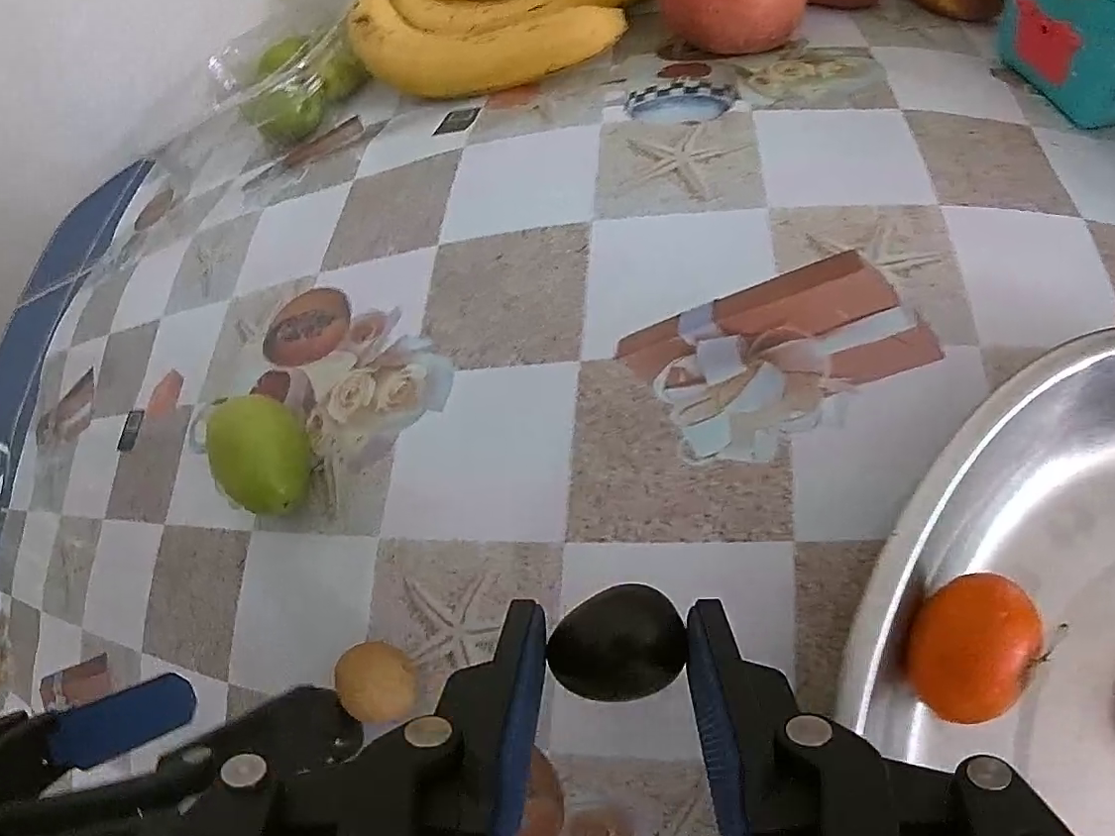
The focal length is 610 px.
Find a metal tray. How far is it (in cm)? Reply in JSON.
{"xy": [1098, 418], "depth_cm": 13.4}
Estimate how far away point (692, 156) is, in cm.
22.1
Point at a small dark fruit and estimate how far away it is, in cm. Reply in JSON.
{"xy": [619, 646], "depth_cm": 11.6}
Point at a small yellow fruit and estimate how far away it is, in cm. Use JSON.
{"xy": [377, 681], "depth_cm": 15.5}
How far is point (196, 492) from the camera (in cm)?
22.6
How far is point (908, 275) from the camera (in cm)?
18.0
